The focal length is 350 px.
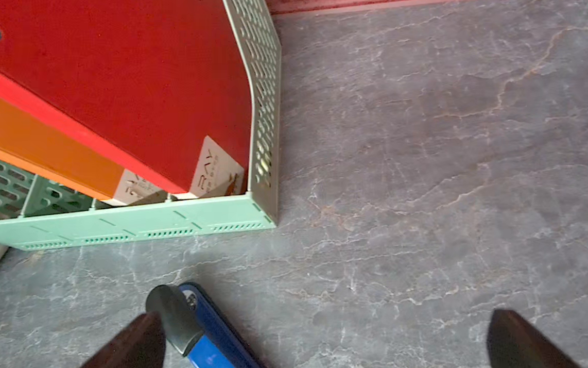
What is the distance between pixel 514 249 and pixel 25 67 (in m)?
0.412

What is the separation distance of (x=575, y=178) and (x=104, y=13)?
0.455 meters

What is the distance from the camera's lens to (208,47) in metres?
0.357

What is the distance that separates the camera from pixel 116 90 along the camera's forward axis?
0.257 meters

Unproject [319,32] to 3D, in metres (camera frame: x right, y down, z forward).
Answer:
(0.039, -0.214, 0.497)

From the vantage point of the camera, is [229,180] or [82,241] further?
[82,241]

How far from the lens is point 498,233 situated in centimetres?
34.5

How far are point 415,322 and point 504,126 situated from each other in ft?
0.748

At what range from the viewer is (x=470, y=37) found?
0.432 m

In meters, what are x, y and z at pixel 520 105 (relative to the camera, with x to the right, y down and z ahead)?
(0.270, -0.087, 0.384)

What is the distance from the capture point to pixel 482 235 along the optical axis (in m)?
0.348

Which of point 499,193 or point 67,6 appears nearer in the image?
point 67,6

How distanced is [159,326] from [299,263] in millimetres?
288

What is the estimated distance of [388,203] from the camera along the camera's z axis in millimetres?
383

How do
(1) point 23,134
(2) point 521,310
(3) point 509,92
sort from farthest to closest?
(3) point 509,92, (2) point 521,310, (1) point 23,134

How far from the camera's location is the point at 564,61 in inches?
15.30

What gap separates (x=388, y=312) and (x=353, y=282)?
42mm

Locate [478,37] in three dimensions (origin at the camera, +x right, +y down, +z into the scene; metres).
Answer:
(0.250, -0.184, 0.429)

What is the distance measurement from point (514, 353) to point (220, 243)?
0.357m

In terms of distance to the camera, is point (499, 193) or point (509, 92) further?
point (509, 92)

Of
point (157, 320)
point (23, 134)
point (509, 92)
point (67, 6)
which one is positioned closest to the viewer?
point (157, 320)

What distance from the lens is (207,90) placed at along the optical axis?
0.356 metres

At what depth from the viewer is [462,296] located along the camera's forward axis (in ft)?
1.101
